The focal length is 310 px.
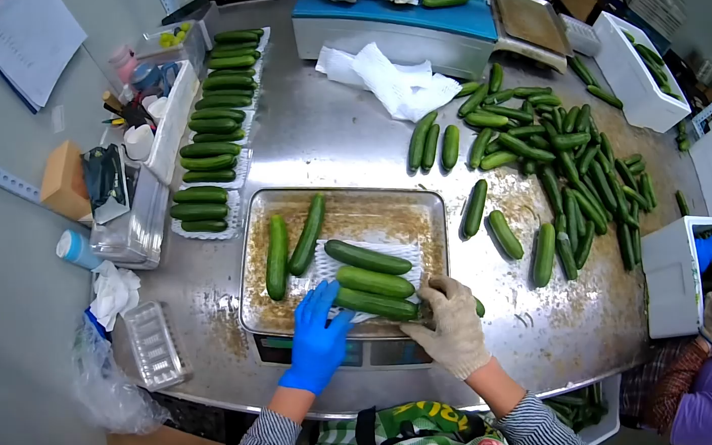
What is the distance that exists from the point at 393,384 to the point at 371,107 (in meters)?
0.612

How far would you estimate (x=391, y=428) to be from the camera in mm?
396

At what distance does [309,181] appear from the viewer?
650 mm

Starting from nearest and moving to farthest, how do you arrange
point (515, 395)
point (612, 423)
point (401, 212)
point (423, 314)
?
point (515, 395)
point (423, 314)
point (401, 212)
point (612, 423)

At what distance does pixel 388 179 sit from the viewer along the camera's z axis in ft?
2.165

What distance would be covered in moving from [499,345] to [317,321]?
384 millimetres

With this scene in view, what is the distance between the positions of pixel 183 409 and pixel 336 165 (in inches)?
26.90

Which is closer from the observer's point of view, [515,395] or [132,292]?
[515,395]

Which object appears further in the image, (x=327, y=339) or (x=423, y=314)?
(x=423, y=314)

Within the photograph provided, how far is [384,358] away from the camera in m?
0.492

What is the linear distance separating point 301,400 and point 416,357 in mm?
216

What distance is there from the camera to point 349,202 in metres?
0.515

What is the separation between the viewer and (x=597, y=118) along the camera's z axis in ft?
2.438

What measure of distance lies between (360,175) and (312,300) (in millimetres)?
325

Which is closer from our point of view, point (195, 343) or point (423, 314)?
point (423, 314)

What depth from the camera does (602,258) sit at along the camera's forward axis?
0.597 meters

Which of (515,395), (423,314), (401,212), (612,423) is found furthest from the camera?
(612,423)

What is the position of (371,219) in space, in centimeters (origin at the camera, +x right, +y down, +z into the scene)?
(2.6, -0.4, 50.5)

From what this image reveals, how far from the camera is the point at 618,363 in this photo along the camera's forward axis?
1.675 feet

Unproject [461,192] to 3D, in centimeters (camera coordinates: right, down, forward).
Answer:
(22.9, -6.6, 64.6)

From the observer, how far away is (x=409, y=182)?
0.658 metres

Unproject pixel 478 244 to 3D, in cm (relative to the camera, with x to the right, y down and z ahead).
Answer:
(25.3, 4.5, 60.2)

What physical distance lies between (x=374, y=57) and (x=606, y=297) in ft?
2.716
